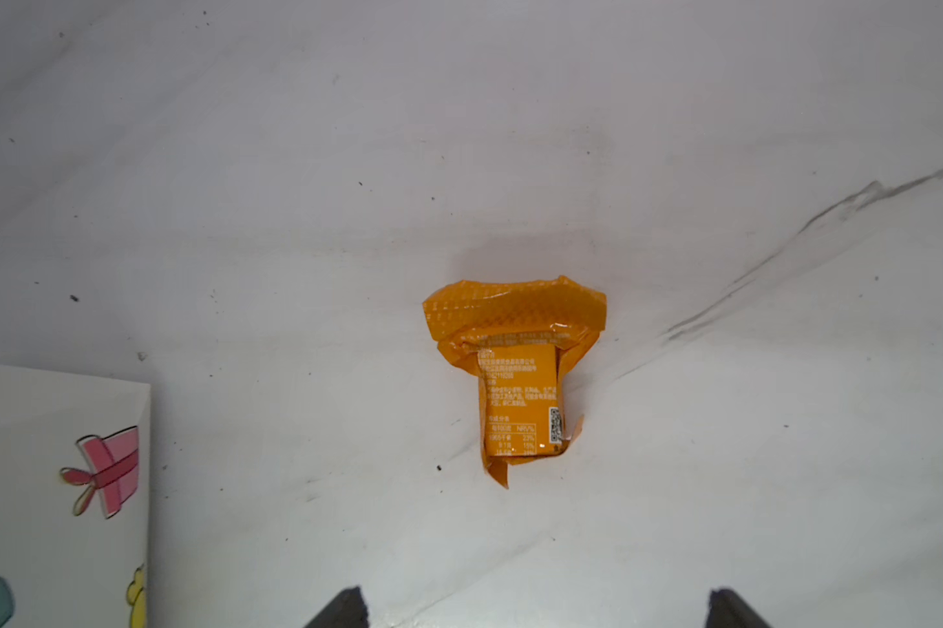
If the paper bag at column 35, row 536 were shoved to the right across the picture, would it head toward the middle or the edge?
[A] the middle [B] the edge
[A]
If the photo were mistakenly rotated 180 degrees and then flipped top-to-bottom, which side of centre would the paper bag at column 35, row 536 be on, right or left?
[A] right [B] left
[A]
